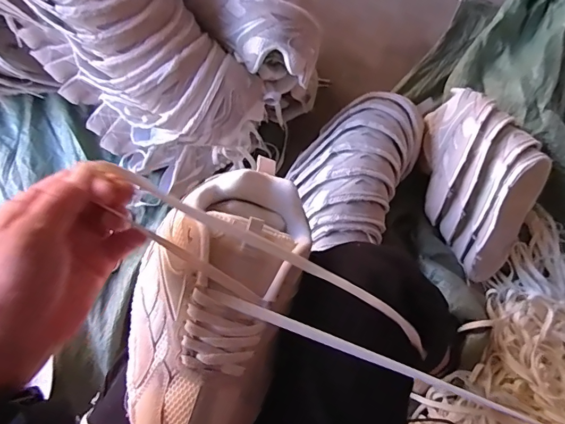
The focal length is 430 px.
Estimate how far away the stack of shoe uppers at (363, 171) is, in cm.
67.1
